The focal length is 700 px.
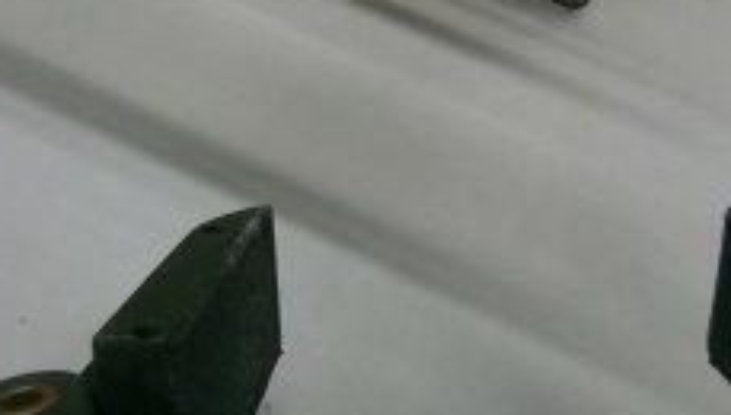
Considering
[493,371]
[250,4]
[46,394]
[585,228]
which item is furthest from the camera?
[250,4]

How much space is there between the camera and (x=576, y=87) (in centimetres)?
17.4

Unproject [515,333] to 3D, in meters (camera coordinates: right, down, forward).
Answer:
(0.029, 0.024, 0.132)

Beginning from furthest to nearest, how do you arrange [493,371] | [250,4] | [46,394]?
1. [250,4]
2. [493,371]
3. [46,394]

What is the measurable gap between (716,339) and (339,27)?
120 mm

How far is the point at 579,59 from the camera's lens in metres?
0.18

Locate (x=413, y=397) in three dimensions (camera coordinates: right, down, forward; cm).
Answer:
(0.9, 3.4, 12.3)

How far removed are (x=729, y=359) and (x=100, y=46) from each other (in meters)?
0.14

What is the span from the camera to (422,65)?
6.81 inches

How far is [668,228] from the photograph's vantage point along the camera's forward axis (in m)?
0.15

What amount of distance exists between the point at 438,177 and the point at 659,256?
0.168ft

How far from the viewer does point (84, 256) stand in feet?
0.44

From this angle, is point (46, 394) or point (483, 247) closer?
point (46, 394)

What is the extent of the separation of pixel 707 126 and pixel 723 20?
0.05 m

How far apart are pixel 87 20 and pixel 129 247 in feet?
0.21

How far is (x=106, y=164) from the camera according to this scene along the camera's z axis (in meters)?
0.15

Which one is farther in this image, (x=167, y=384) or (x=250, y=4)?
(x=250, y=4)

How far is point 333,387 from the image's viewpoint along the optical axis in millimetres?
123

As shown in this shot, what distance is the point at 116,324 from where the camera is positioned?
70 mm

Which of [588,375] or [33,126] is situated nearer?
[588,375]

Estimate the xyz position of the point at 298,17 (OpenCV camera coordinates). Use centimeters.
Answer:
(-1.6, -4.8, 17.8)

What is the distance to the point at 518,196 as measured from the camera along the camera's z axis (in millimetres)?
152

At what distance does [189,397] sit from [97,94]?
0.345 feet
